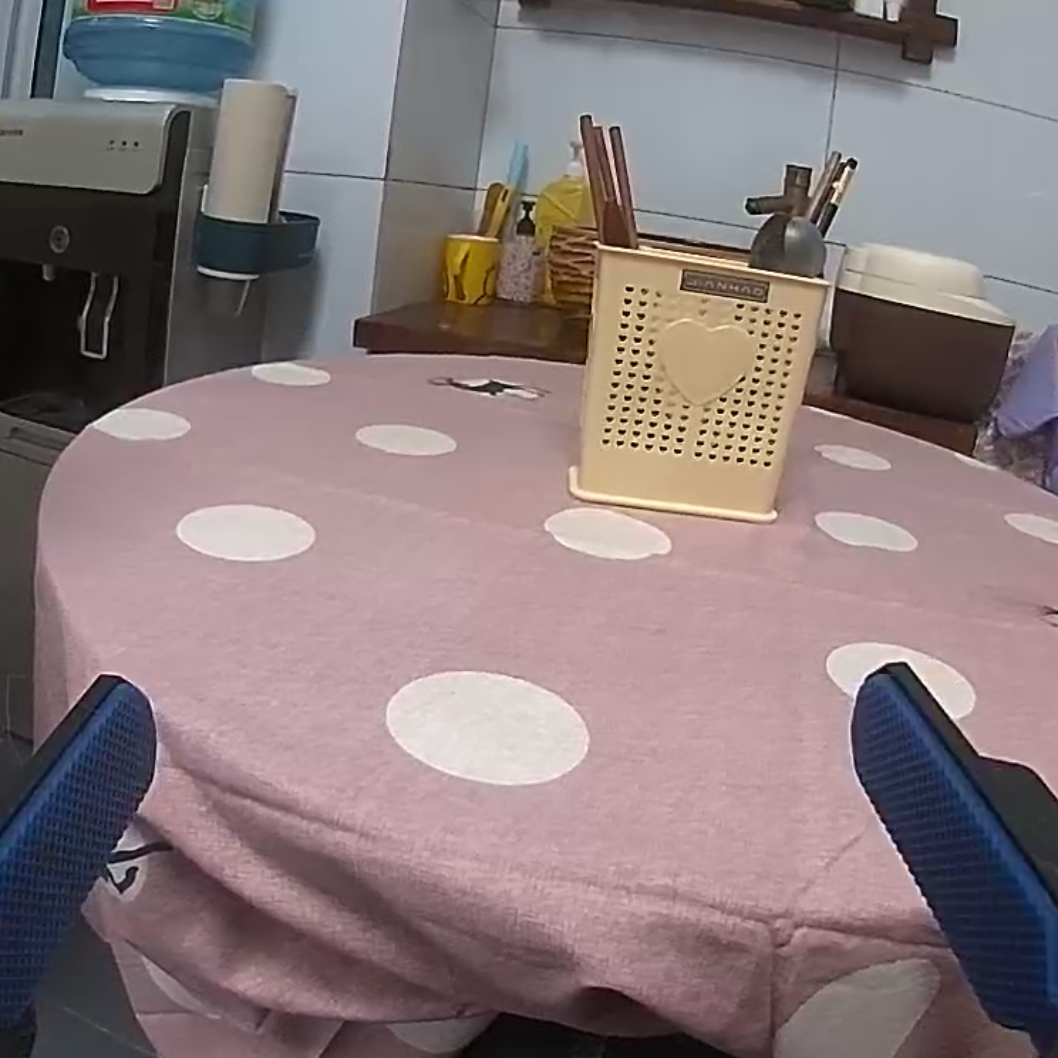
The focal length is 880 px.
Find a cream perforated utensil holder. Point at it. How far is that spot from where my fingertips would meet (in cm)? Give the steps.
Where the fingertips would meet: at (500, 655), depth ≈ 13.1 cm
Cream perforated utensil holder: at (701, 350), depth ≈ 50.6 cm
Ahead = object depth − fingertip depth = 50.6 − 13.1 = 37.5 cm
Right of the fingertips ≈ 11.8 cm
Down from the fingertips ≈ -8.1 cm
Straight-line distance = √(ahead² + right² + down²) = √(37.5² + 11.8² + (-8.1)²) = 40.1 cm
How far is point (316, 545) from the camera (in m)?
0.422
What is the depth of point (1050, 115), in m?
1.218
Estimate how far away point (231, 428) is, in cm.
58.6
